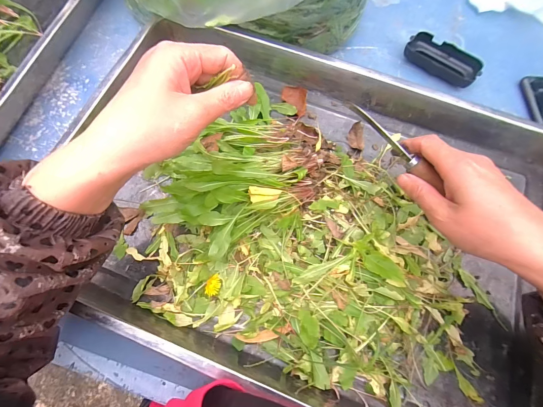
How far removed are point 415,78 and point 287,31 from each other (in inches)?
8.04

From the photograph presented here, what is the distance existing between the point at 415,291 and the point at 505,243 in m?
0.131

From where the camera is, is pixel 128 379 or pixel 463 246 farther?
pixel 128 379

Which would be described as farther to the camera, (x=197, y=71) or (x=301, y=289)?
(x=301, y=289)

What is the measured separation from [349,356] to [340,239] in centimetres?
11.7

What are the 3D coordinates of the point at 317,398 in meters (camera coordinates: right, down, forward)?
(0.044, 0.187, 0.277)

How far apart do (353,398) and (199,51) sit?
33.6 centimetres

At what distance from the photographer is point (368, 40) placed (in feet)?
1.524

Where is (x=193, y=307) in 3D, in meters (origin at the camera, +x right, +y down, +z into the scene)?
(-0.084, 0.112, 0.311)

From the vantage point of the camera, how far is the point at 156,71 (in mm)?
185

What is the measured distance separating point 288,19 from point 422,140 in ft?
0.762

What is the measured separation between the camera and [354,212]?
335 millimetres

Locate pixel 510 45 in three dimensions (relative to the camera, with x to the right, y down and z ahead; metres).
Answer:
(0.390, -0.258, 0.470)

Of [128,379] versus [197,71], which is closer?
[197,71]

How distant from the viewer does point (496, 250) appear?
21.0 centimetres

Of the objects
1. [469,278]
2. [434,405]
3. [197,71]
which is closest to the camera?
[197,71]

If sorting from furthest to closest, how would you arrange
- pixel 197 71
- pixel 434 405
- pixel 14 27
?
pixel 14 27 → pixel 434 405 → pixel 197 71

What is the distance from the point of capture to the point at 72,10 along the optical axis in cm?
40.8

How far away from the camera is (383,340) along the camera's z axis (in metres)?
0.305

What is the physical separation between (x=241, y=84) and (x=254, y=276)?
0.199 m

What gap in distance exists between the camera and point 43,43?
0.377 m

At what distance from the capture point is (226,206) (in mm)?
330

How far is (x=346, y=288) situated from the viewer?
0.307 meters
